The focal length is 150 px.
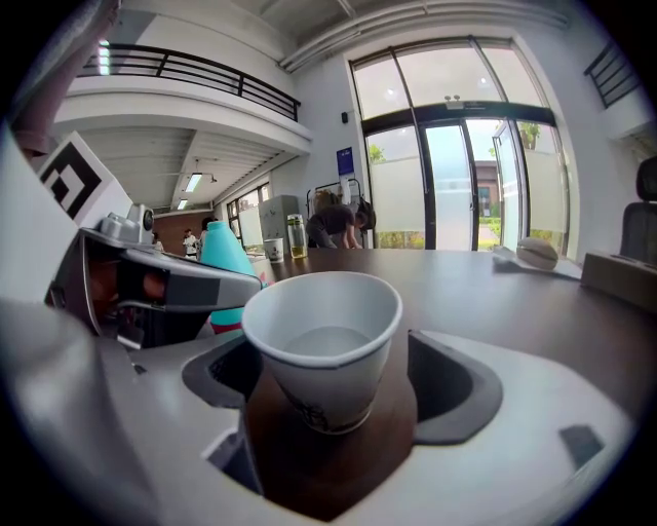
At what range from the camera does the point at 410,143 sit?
6.492 feet

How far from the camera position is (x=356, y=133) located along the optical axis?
6.978 feet

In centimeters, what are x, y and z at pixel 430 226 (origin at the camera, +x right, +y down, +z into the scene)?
(152.1, -45.9, 210.6)

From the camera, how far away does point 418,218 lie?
2.22 m

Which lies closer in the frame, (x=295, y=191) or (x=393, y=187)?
(x=393, y=187)

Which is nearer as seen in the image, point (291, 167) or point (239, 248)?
point (239, 248)

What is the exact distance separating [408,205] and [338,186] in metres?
1.16

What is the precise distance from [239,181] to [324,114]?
326.1cm

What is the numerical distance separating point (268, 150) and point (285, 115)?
81.0cm

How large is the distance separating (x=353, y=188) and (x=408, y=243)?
1.29 metres

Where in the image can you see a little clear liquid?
(325, 345)

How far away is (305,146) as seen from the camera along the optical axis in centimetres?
254.8

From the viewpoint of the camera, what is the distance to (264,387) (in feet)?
0.32

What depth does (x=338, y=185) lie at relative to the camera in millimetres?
2366

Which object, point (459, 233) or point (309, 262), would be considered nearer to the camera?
point (309, 262)

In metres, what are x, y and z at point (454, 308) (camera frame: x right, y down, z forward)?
(0.161, 0.069, 0.165)

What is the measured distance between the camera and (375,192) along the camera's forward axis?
8.234 ft

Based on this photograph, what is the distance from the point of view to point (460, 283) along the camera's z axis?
0.23 metres
